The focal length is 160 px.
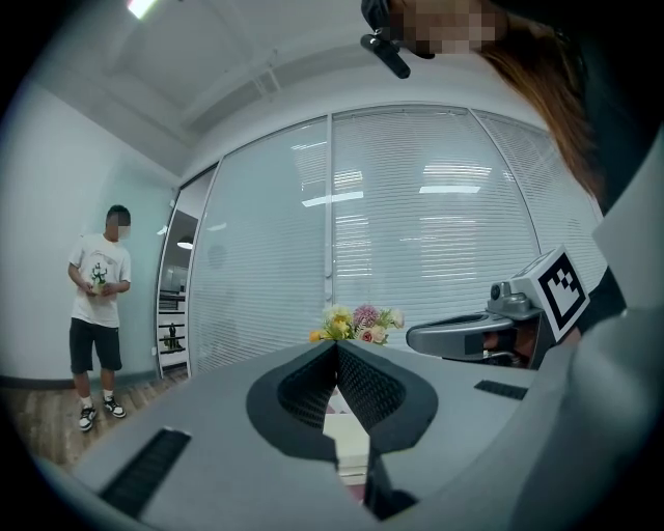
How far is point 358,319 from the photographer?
0.389 meters

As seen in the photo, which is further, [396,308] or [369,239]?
[369,239]

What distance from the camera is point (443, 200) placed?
60.0cm

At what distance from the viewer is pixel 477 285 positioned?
0.501 m

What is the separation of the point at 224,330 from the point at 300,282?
22.34 inches

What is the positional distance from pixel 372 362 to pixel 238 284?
0.910 metres

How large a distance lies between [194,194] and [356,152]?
1879mm

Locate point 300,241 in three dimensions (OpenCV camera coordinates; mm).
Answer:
(-157, -119, 740)

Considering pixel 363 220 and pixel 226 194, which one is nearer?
pixel 363 220

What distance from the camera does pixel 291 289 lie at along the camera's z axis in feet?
2.309

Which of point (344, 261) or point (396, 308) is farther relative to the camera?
point (344, 261)

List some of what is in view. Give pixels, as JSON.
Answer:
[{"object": "white shirt", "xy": [98, 310]}]

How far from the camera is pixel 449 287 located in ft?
1.749

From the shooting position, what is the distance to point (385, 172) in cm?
69.5

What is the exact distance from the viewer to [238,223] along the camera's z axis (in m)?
0.886

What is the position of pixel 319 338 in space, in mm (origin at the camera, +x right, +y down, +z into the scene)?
(-38, 196, 397)

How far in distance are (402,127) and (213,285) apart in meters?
1.546

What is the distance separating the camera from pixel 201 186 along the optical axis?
132.3cm
